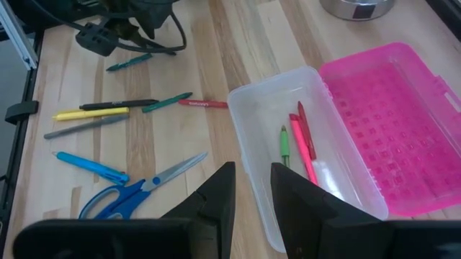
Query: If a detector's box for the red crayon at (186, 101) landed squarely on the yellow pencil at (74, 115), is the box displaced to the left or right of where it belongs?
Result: left
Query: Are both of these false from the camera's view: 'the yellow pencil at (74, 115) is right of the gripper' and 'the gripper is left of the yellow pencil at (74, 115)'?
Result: yes
